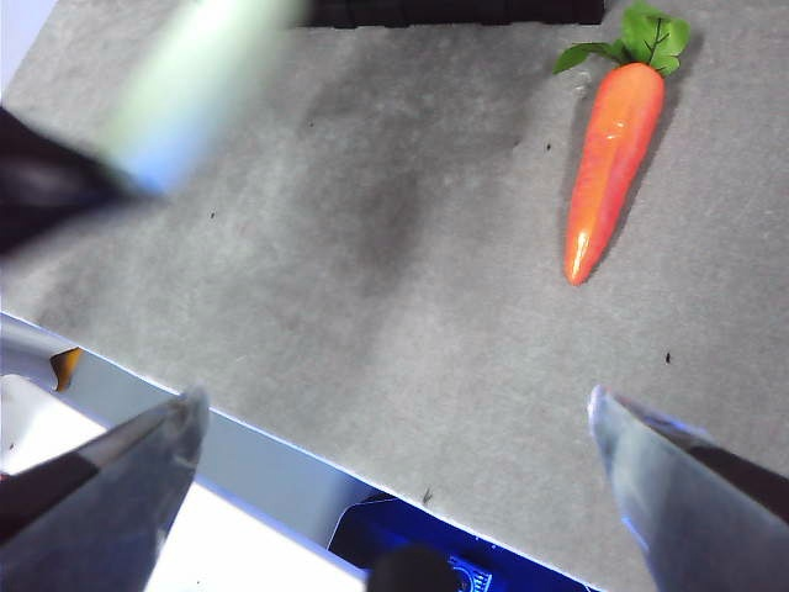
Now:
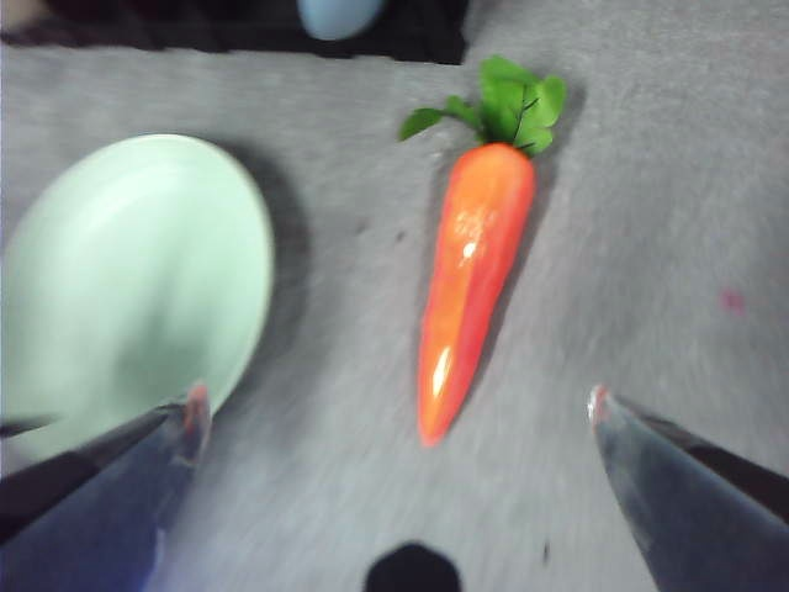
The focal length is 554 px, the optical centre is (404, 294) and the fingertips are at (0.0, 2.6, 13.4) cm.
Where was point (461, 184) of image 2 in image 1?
[606, 92]
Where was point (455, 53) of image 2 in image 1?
[597, 13]
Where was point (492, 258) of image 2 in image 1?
[630, 144]
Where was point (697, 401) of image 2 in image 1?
out of view
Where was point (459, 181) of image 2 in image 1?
[604, 90]
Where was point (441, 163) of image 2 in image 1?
[584, 93]
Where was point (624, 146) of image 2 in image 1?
[735, 74]
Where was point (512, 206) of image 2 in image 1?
[647, 107]
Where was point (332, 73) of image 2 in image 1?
[493, 36]
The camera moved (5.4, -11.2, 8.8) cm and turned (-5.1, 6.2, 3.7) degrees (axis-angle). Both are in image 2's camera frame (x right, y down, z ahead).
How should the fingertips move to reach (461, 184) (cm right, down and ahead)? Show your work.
In image 1: (606, 92)
Lens distortion: small
Without the rotation = (606, 92) rotated by (5.1, -6.2, -3.7) degrees = (532, 31)
Shift in y = 31 - 184 = -153 px
Pixels from centre = 31 - 294 = -263 px
Depth = (focal length * move down - pixels from centre * move ahead) / shift = (554 * (-11.2) - (-263) * 8.8) / (-153) = (-6204.8 - (-2314.4)) / (-153) = -3890.4 / (-153) = 25.4 cm
Right of the camera = (x - centre x) * depth / focal length = (461 - 404) * 25.4 / 554 = 2.6 cm
Down from the camera = (y - centre y) * depth / focal length = (184 - 294) * 25.4 / 554 = -5.0 cm
From the fingertips = (right, down, depth) - fingertips = (2.6, -5.0, 25.4) - (0.0, 2.6, 13.4) = (2.6, -7.6, 12.0) cm
Is that point where the fingertips would close? no
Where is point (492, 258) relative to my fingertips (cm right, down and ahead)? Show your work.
In image 1: (630, 144)
Lens distortion: small
Without the rotation = (630, 144) rotated by (5.1, -6.2, -3.7) degrees = (557, 84)
Shift in y = 84 - 258 = -174 px
Pixels from centre = 84 - 294 = -210 px
Depth = (focal length * move down - pixels from centre * move ahead) / shift = (554 * (-11.2) - (-210) * 8.8) / (-174) = (-6204.8 - (-1848)) / (-174) = -4356.8 / (-174) = 25.0 cm
Right of the camera = (x - centre x) * depth / focal length = (492 - 404) * 25.0 / 554 = 4.0 cm
Down from the camera = (y - centre y) * depth / focal length = (258 - 294) * 25.0 / 554 = -1.6 cm
From the fingertips = (right, down, depth) - fingertips = (4.0, -1.6, 25.0) - (0.0, 2.6, 13.4) = (4.0, -4.2, 11.6) cm
Is that point where the fingertips would close? no
